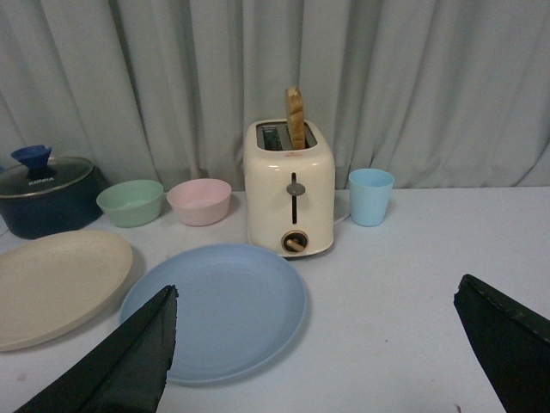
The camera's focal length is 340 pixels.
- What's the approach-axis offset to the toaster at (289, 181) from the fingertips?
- Depth-wise, along the approach, the toaster at (289, 181) lies in front of the fingers by 0.337 metres.
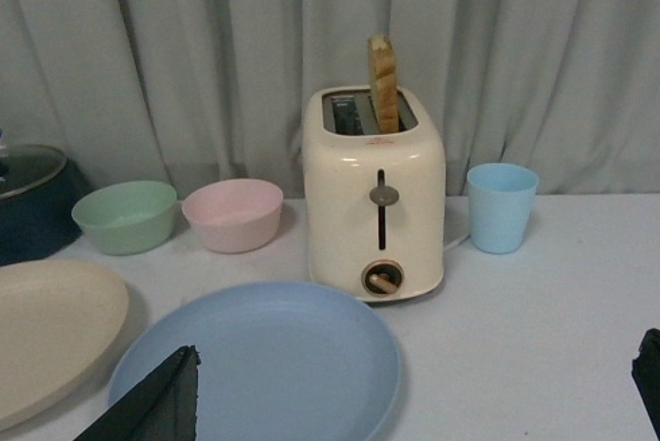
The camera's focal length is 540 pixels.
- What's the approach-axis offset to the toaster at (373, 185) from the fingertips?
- Depth-wise, along the approach, the toaster at (373, 185) lies in front of the fingers by 0.336 metres.
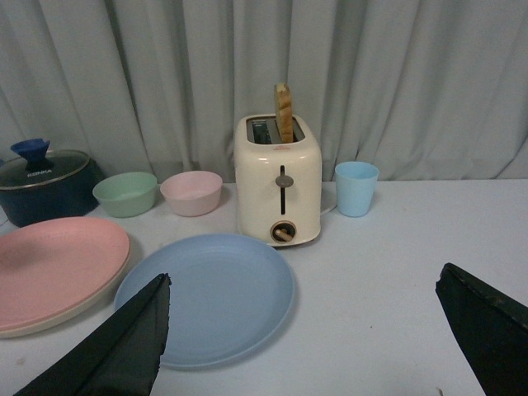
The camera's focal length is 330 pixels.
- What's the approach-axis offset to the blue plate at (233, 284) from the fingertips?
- Depth-wise, along the approach, the blue plate at (233, 284) lies in front of the fingers by 0.262 metres.
